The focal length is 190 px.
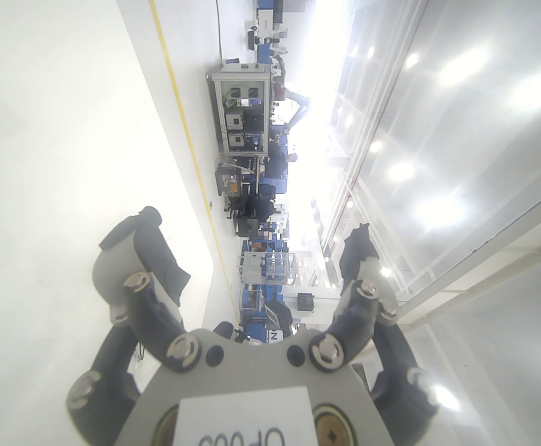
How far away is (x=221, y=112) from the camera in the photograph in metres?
2.803

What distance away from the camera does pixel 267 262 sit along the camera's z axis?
240.77 inches

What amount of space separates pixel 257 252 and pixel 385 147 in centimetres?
462.5

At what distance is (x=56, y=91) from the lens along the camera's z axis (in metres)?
0.232

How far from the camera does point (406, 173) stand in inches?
164.44

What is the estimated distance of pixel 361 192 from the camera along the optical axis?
577.4 cm

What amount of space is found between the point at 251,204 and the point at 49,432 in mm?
4002

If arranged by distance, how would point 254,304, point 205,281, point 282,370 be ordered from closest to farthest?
point 282,370 < point 205,281 < point 254,304

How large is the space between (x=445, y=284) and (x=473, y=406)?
7.943 ft

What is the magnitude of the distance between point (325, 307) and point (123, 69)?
20.123ft

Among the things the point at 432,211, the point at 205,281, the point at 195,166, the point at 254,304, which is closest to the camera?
the point at 205,281

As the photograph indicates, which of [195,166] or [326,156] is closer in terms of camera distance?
[195,166]

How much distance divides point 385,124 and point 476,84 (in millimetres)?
2094

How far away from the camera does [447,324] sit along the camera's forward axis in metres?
3.925

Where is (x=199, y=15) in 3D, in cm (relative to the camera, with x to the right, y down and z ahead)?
(-70.9, -239.8, 219.6)

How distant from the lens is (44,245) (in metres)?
0.226

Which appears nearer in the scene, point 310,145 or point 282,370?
point 282,370

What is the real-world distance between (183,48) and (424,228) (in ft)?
15.725

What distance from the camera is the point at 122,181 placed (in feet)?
1.125

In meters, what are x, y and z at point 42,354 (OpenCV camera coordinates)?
(-0.259, 0.158, 0.224)

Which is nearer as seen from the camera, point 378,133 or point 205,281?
point 205,281

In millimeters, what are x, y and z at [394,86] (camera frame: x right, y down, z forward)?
(3192, -3205, 4475)

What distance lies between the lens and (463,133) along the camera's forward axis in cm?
295.2
